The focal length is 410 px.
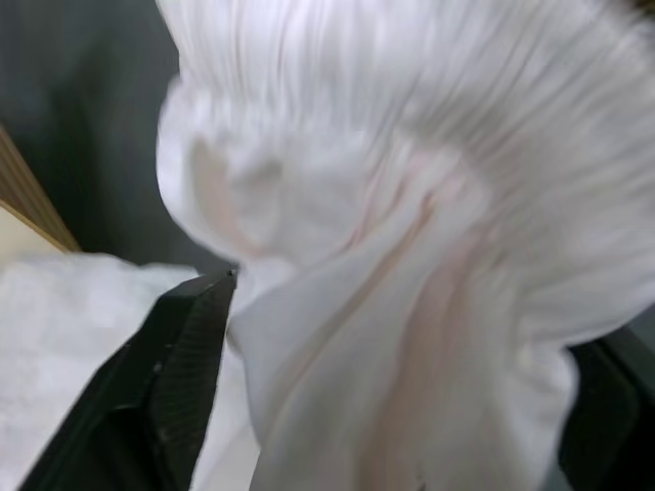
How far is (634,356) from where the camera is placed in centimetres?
6.1

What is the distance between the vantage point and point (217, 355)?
0.267 feet

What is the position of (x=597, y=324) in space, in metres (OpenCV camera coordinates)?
(0.045, 0.013, 0.066)

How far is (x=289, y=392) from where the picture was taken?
0.080 metres

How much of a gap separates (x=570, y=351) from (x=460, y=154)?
38 millimetres

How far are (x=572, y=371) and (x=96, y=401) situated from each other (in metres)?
0.076

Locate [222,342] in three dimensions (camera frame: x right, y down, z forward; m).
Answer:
(-0.021, 0.020, 0.083)

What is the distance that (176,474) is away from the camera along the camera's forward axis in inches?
2.67

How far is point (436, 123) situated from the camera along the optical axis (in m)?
0.072

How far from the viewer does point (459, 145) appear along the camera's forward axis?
0.072 metres

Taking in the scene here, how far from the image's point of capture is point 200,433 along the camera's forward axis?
7.5 cm

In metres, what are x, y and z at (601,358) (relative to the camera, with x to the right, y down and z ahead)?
(0.044, 0.018, 0.064)

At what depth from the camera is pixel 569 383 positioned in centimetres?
6.8

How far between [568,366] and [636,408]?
0.010 m

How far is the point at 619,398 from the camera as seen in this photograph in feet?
0.204
